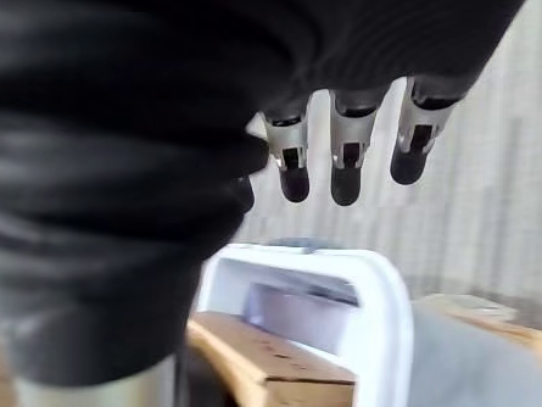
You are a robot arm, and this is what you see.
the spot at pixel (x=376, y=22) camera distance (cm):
8
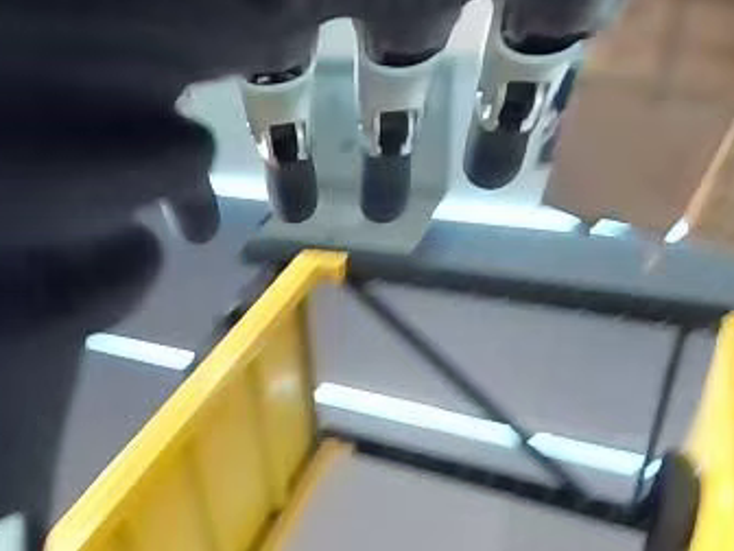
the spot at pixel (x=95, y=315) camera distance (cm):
8
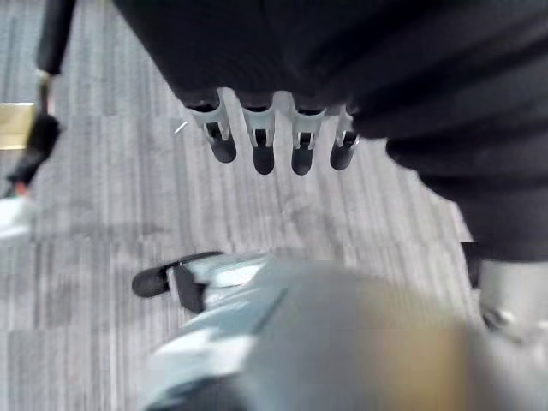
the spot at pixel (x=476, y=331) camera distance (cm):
15
